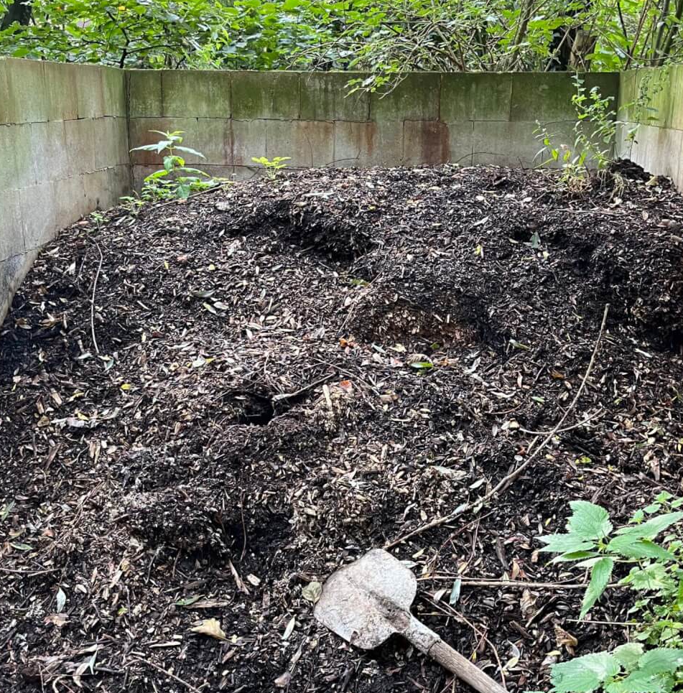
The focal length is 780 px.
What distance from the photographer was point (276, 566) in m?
2.67

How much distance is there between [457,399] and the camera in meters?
3.14

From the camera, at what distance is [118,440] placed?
10.5ft

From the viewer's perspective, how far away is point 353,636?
2.40m

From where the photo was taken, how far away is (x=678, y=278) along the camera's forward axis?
3.46 meters

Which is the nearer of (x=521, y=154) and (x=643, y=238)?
(x=643, y=238)

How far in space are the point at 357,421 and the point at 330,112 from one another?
2977 millimetres

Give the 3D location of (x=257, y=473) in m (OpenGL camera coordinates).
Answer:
(-0.31, -0.46, -2.85)

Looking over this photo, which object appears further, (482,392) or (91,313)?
(91,313)

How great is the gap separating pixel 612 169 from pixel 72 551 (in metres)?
3.46

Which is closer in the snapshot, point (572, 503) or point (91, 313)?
point (572, 503)

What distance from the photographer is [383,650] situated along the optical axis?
7.82ft

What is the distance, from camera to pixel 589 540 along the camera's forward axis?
2.13 m

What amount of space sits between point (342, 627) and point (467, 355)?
1420mm

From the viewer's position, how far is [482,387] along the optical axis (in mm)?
3236

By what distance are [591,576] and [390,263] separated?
1.98m

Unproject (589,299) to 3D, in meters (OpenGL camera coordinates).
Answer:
(1.14, 0.21, -3.60)

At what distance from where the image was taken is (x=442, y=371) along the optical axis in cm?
331

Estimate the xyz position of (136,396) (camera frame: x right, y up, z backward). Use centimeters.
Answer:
(-88, -22, -337)

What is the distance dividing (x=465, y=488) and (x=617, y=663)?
3.01ft

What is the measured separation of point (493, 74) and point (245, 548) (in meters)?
3.74

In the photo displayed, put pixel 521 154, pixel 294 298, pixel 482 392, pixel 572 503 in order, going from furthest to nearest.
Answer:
1. pixel 521 154
2. pixel 294 298
3. pixel 482 392
4. pixel 572 503

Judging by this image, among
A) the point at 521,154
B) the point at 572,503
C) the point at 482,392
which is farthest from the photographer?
the point at 521,154
